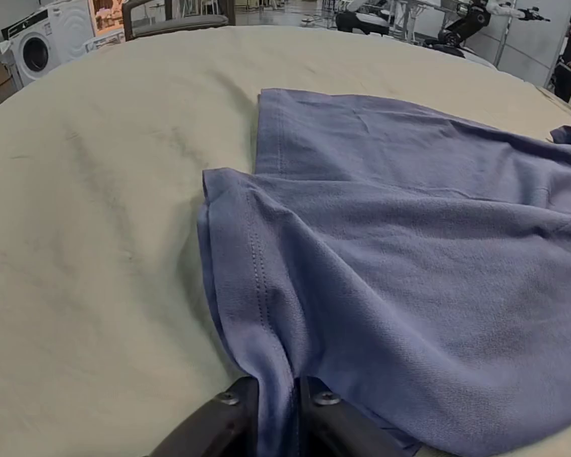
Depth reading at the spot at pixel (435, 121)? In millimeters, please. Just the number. 308
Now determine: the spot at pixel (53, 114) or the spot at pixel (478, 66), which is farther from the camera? spot at pixel (478, 66)
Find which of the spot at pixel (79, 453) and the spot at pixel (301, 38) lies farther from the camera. spot at pixel (301, 38)
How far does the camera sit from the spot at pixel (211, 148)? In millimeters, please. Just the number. 212
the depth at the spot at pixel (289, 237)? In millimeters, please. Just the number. 161
